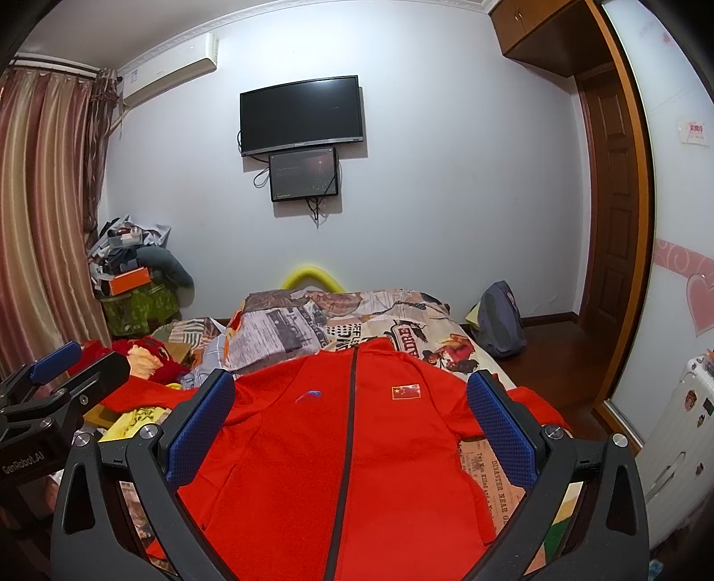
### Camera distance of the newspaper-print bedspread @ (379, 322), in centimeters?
It's about 82 centimeters away.

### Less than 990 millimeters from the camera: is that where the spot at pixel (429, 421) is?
yes

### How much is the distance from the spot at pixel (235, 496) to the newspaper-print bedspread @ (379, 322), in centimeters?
Somewhere around 62 centimeters.

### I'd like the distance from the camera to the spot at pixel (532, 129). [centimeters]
I'd estimate 130 centimeters.

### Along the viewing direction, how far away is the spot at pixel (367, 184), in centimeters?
149 centimeters or so.

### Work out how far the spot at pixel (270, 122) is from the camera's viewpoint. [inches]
Maybe 52 inches.

